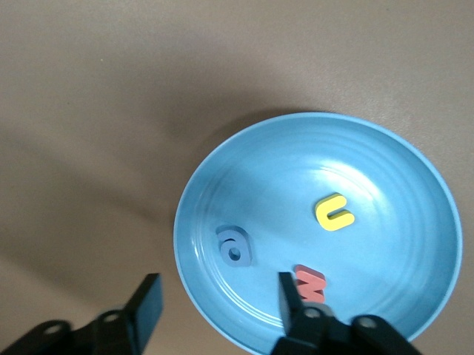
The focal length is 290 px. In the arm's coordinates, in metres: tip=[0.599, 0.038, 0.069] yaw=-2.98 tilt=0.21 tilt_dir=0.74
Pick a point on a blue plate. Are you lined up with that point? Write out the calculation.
Blue plate: pixel (389, 265)
Going straight down, the gripper lands at: (237, 237)
Offset right in the image ≈ 0.114 m
Offset up in the image ≈ -0.019 m
Image right, in the arm's axes = (cos(yaw), sin(yaw)) = (cos(-2.98), sin(-2.98)) = (-0.987, -0.161)
Image up, in the arm's axes = (-sin(yaw), cos(yaw)) = (0.161, -0.987)
Move = offset right · image right + offset up · image up = 0.114 · (-0.987, -0.161) + (-0.019) · (0.161, -0.987) = (-0.116, 0.000) m
New position = tip + move = (0.599, 0.038) + (-0.116, 0.000) = (0.483, 0.038) m
Length of the move = √((-0.116)² + 0.000²) = 0.116 m
Lined up (within 0.02 m)? 0.116 ≥ 0.02, so no
